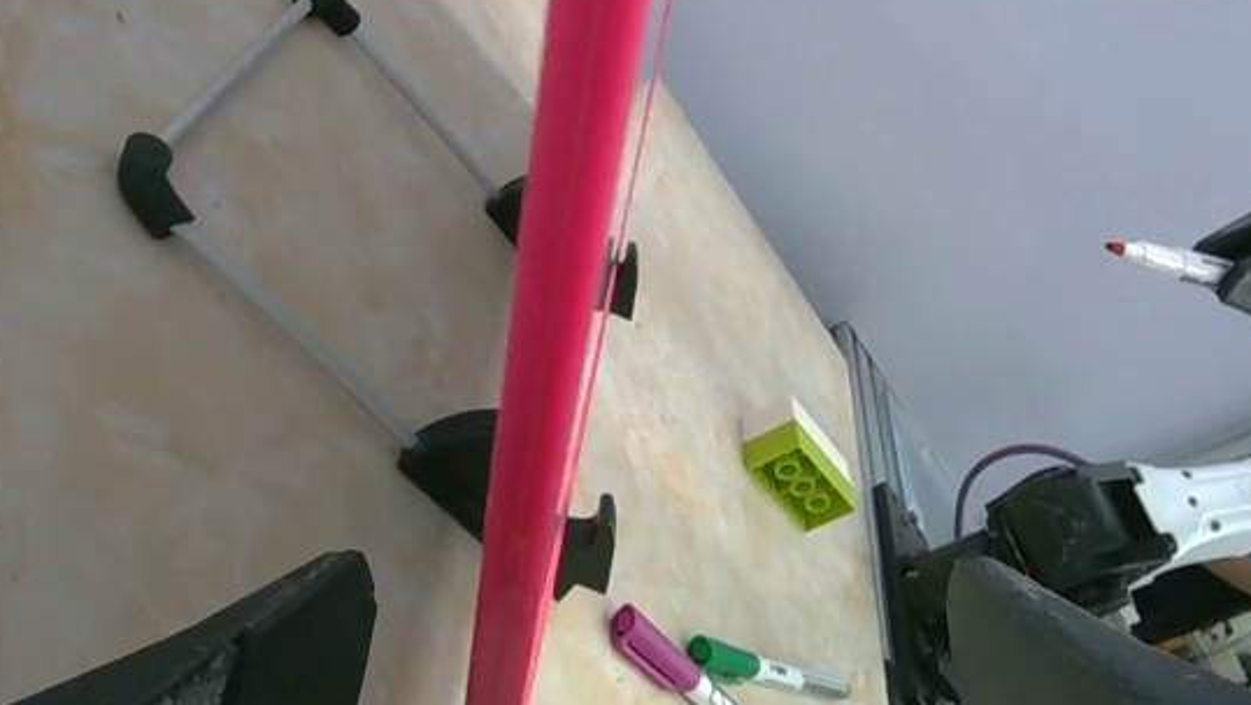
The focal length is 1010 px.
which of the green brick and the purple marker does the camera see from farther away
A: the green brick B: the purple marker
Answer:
A: the green brick
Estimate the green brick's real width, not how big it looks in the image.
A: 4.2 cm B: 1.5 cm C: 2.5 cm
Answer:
A: 4.2 cm
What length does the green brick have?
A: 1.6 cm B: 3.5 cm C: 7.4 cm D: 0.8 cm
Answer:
C: 7.4 cm
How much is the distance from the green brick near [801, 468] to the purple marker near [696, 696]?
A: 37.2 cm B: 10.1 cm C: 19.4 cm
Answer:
C: 19.4 cm
